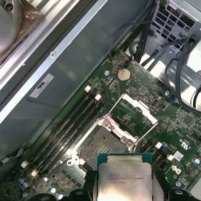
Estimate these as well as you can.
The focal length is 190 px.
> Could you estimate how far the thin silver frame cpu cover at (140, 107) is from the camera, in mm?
Roughly 294 mm
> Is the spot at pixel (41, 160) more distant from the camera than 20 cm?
Yes
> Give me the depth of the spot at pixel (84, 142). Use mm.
Roughly 299 mm
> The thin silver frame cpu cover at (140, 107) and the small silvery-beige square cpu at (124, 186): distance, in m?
Roughly 0.160 m
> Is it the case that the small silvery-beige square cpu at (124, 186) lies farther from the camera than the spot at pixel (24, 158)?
No
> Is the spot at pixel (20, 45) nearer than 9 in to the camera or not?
No
